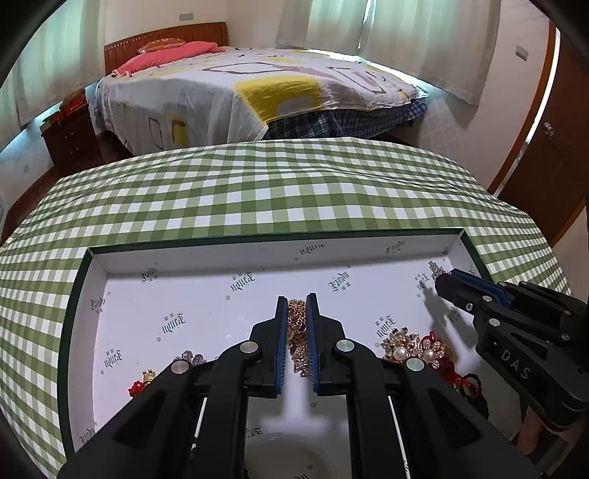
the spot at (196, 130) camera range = 40.2cm
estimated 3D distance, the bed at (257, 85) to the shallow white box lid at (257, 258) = 33.4cm
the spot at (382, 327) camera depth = 14.7cm
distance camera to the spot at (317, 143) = 33.4cm
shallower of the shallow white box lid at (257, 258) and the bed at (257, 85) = the shallow white box lid
